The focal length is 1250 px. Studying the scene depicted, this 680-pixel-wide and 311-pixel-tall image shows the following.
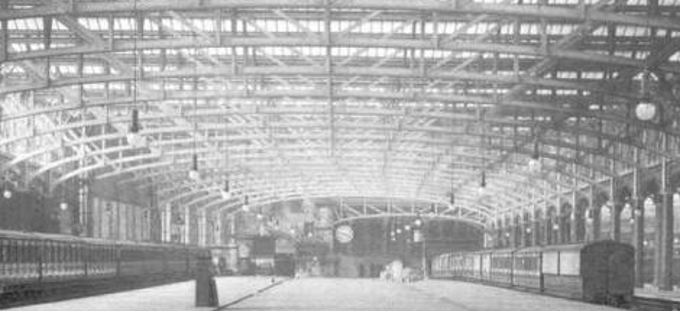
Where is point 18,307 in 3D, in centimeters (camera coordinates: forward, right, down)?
(3875, -996, 470)

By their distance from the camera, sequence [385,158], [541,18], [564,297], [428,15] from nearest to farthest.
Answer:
[541,18] < [428,15] < [564,297] < [385,158]

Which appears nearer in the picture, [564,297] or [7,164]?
[564,297]

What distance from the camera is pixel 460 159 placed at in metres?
74.8

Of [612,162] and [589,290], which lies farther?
[612,162]

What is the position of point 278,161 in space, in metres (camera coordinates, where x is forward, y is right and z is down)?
(76.93, -3.78, 0.35)

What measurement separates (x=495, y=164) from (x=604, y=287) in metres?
25.2

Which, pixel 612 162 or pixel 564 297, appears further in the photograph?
pixel 612 162

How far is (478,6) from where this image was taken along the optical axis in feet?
97.3

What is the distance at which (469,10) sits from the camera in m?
29.3

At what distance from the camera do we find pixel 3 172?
59016 mm

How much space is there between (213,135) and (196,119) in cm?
1462

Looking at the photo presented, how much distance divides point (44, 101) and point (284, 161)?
20203mm

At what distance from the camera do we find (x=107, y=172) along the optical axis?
73963mm

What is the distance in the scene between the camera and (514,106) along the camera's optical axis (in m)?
46.9

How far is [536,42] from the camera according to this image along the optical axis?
143 ft

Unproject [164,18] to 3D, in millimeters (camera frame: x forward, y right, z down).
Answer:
(42102, -5917, -4627)

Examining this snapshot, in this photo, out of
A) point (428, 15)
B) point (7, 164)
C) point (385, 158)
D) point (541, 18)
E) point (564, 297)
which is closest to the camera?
point (541, 18)

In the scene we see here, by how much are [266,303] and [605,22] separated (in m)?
18.1

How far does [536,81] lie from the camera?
40787mm

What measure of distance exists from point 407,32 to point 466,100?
3284mm

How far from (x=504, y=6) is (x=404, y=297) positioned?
24.6m

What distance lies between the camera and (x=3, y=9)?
31.3 m
